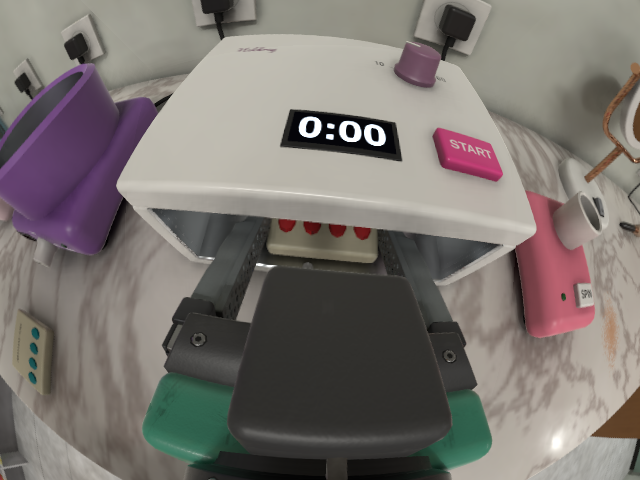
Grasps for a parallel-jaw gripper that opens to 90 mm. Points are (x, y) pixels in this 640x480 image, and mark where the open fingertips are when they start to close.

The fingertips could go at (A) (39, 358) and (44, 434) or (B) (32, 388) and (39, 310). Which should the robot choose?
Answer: B

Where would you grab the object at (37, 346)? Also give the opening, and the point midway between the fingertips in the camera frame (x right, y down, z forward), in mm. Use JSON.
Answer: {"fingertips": [[45, 316], [48, 400]], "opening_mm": 87, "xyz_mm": [-269, 116, 112]}

